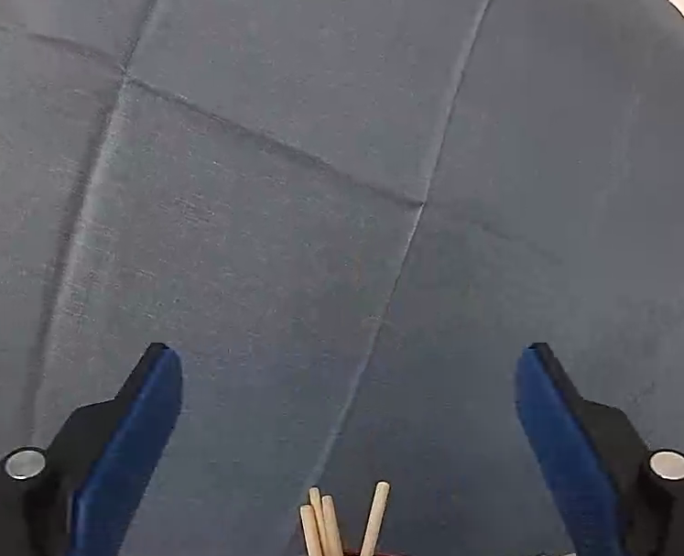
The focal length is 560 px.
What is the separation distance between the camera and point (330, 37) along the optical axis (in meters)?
0.321

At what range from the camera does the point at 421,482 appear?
1.432ft

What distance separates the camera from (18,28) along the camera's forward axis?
9.59 inches

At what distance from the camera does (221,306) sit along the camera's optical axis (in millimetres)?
331

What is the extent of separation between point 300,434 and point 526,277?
212 millimetres

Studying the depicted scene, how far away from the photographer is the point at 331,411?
38.2 cm

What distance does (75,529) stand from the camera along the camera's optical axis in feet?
0.237

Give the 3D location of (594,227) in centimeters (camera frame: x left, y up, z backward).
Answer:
(-22.3, 4.0, -46.2)

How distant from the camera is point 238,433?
1.169 ft

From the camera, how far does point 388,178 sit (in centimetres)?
36.0

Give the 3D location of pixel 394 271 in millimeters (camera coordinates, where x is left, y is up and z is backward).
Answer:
(-35, 4, -377)

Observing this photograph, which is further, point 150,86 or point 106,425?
point 150,86

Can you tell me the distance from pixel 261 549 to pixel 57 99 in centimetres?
33.7

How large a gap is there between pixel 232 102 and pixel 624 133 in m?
0.356

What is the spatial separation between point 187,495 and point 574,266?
0.357 metres

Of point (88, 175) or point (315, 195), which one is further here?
point (315, 195)

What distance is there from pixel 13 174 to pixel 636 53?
0.513 m

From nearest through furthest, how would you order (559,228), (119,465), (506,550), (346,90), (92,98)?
(119,465), (92,98), (346,90), (559,228), (506,550)

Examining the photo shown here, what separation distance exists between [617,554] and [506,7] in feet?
1.293

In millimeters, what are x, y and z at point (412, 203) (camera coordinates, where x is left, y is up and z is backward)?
(-47, 49, -372)

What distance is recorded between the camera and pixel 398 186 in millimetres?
364

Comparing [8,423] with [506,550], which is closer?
[8,423]

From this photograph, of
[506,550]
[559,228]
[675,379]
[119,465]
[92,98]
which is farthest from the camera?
[675,379]
